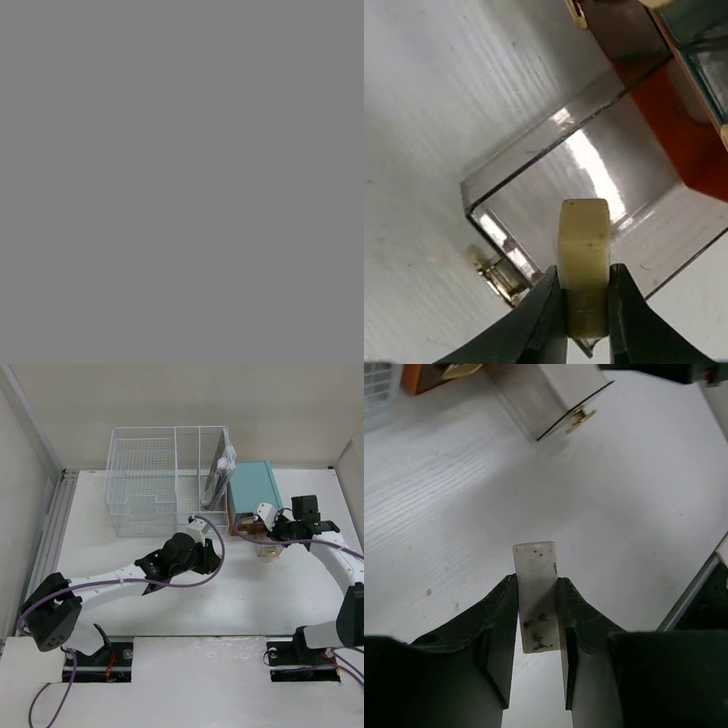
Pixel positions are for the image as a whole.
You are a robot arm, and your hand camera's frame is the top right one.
So how far away from us is the small cream-coloured block located at (583, 231) in this picture?
A: 127mm B: 82mm C: 53mm D: 34mm

A

Are the camera and the spot at pixel (387, 275) separated by more than 300mm?
A: No B: Yes

A

I want to know how far the spot at pixel (521, 227) is from the camera.
A: 253mm B: 520mm C: 177mm D: 363mm

A

is the camera less than 440mm away from the spot at pixel (504, 118)
A: No B: Yes

B

Compared with the spot at pixel (551, 295), is the spot at pixel (691, 116) closer to the camera?
A: Yes B: No

B

